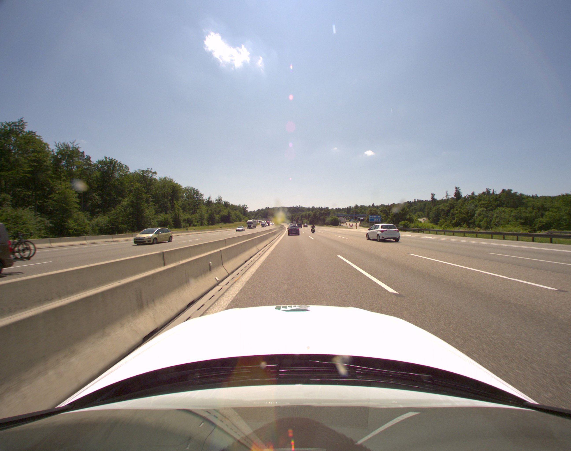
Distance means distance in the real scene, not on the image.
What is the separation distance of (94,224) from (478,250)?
7872cm

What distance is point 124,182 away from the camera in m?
79.7

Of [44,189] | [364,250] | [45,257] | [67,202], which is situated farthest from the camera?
[44,189]

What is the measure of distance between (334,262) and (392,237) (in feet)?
28.9

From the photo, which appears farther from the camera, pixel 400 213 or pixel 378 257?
pixel 400 213

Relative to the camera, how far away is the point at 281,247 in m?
14.6

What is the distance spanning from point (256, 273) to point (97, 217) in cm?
7823

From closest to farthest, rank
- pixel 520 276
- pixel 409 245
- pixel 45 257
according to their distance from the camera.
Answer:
pixel 520 276 → pixel 45 257 → pixel 409 245

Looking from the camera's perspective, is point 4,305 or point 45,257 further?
point 45,257

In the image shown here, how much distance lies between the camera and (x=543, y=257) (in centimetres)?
856

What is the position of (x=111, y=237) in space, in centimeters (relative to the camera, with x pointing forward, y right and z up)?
(2763, -2308, -174)

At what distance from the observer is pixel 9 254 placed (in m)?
7.39

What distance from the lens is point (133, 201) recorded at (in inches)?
2638

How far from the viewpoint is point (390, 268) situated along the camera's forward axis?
7062 millimetres

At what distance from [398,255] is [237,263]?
7.28 meters

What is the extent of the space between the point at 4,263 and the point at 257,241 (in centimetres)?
981

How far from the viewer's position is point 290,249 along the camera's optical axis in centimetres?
1342

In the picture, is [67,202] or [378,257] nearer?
[378,257]

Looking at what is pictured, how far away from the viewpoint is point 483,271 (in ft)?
21.1

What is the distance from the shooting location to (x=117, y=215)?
59996mm

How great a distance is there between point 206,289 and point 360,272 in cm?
449

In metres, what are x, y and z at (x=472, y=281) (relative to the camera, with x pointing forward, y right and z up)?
(5.35, 4.57, -1.43)

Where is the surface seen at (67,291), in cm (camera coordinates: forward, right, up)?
(374, -389, -116)
